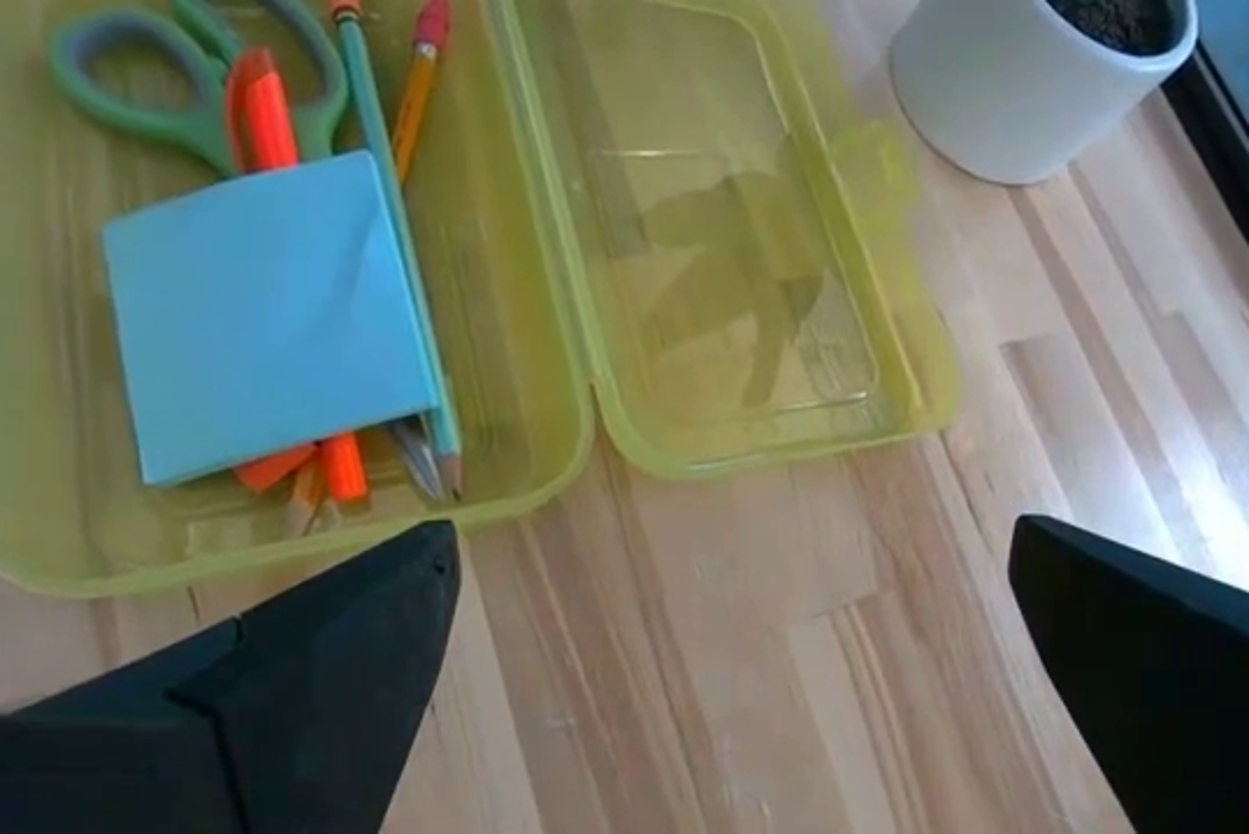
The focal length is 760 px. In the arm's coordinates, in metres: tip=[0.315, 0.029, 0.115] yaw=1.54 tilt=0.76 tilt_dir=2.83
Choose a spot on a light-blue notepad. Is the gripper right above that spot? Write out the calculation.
Light-blue notepad: at (270, 333)
Spot straight below the gripper: (596, 631)
Error right in the picture ≈ -0.094 m
Error up in the picture ≈ 0.067 m
Picture right, in the arm's axes = (cos(yaw), sin(yaw)) = (cos(1.54), sin(1.54)) = (0.031, 1.000)
Picture up, in the arm's axes = (-sin(yaw), cos(yaw)) = (-1.000, 0.031)
Move = error right * picture right + error up * picture up = -0.094 * (0.031, 1.000) + 0.067 * (-1.000, 0.031) = (-0.070, -0.092) m
New position = tip + move = (0.315, 0.029) + (-0.070, -0.092) = (0.245, -0.063) m
Distance to move = sqrt((-0.070)^2 + (-0.092)^2) = 0.116 m
Lined up (within 0.02 m)? 0.116 >= 0.02, so no
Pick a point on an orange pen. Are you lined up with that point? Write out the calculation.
Orange pen: at (254, 91)
Spot straight below the gripper: (596, 631)
Error right in the picture ≈ -0.115 m
Error up in the picture ≈ 0.148 m
Picture right, in the arm's axes = (cos(yaw), sin(yaw)) = (cos(1.54), sin(1.54)) = (0.031, 1.000)
Picture up, in the arm's axes = (-sin(yaw), cos(yaw)) = (-1.000, 0.031)
Move = error right * picture right + error up * picture up = -0.115 * (0.031, 1.000) + 0.148 * (-1.000, 0.031) = (-0.152, -0.110) m
New position = tip + move = (0.315, 0.029) + (-0.152, -0.110) = (0.163, -0.081) m
Distance to move = sqrt((-0.152)^2 + (-0.110)^2) = 0.188 m
Lined up (within 0.02 m)? 0.188 >= 0.02, so no
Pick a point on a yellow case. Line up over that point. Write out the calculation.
Yellow case: at (662, 187)
Spot straight below the gripper: (596, 631)
Error right in the picture ≈ 0.018 m
Error up in the picture ≈ 0.162 m
Picture right, in the arm's axes = (cos(yaw), sin(yaw)) = (cos(1.54), sin(1.54)) = (0.031, 1.000)
Picture up, in the arm's axes = (-sin(yaw), cos(yaw)) = (-1.000, 0.031)
Move = error right * picture right + error up * picture up = 0.018 * (0.031, 1.000) + 0.162 * (-1.000, 0.031) = (-0.161, 0.023) m
New position = tip + move = (0.315, 0.029) + (-0.161, 0.023) = (0.154, 0.052) m
Distance to move = sqrt((-0.161)^2 + 0.023^2) = 0.163 m
Lined up to begin with (within 0.02 m)? 0.163 >= 0.02, so no
